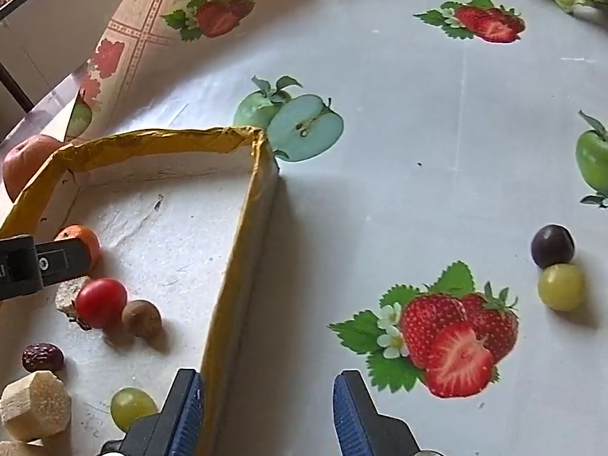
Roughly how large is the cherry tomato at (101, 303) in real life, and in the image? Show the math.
Physical size ≈ 2.9 cm
Edges: (101, 279), (101, 328)
Size in pixels = 328 − 279 = 49 px
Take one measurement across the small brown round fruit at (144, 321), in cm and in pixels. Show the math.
Physical size ≈ 2.4 cm
Edges: (127, 304), (157, 334)
Size in pixels = √((157 − 127)² + (334 − 304)²) = 42 px
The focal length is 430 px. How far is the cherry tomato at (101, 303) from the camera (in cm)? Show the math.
Depth = focal length × physical size ÷ size in pixels = 430 × 2.9 ÷ 49 = 25.4 cm
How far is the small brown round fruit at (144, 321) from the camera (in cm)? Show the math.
Depth = focal length × physical size ÷ size in pixels = 430 × 2.4 ÷ 42 = 24.6 cm
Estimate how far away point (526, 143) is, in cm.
23.1
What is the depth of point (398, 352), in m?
0.200
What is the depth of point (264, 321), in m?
0.232
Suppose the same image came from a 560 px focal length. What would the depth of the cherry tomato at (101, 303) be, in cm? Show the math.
Depth = focal length × physical size ÷ size in pixels = 560 × 2.9 ÷ 49 = 33.1 cm
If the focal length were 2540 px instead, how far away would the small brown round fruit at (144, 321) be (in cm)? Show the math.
Depth = focal length × physical size ÷ size in pixels = 2540 × 2.4 ÷ 42 = 145.1 cm
